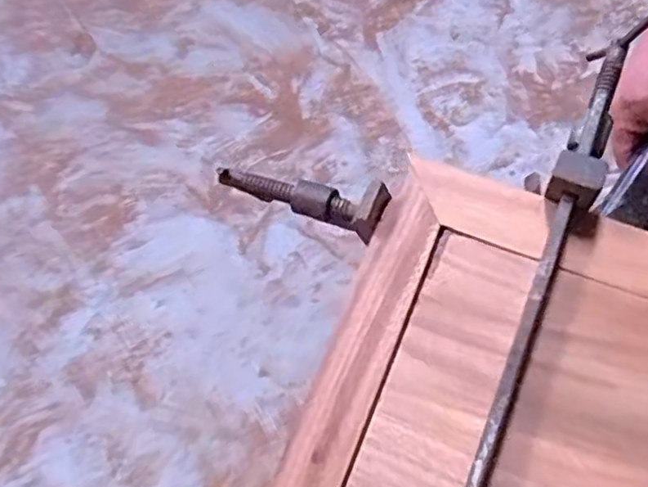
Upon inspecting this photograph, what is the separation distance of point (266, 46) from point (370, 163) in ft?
1.148

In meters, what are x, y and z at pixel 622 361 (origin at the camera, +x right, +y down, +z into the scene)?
(0.154, 0.060, 0.317)

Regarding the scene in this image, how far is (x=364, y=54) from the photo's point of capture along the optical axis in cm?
123.9

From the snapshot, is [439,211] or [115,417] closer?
[439,211]

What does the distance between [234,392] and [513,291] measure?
84.7cm

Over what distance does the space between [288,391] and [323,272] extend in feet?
0.671

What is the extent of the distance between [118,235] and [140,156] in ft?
0.520

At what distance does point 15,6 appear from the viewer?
4.701 ft

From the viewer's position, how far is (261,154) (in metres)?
1.220

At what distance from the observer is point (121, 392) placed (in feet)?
3.832

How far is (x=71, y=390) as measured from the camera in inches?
46.75

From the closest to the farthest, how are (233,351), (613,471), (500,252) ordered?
(613,471), (500,252), (233,351)

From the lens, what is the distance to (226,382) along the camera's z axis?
1.124 meters

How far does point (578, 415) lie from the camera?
1.033 feet

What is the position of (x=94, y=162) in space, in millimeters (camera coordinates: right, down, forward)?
(-435, -162, 1291)

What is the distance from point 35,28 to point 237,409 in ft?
2.990

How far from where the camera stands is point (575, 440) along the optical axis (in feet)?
1.022

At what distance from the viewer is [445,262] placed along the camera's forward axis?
1.142ft

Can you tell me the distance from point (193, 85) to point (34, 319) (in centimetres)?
51.9

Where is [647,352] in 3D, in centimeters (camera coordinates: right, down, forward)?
(16.7, 5.6, 31.4)

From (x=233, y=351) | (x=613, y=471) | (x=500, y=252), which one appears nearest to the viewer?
(x=613, y=471)

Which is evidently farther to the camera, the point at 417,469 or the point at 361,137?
the point at 361,137

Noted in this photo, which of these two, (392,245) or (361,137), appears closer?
(392,245)
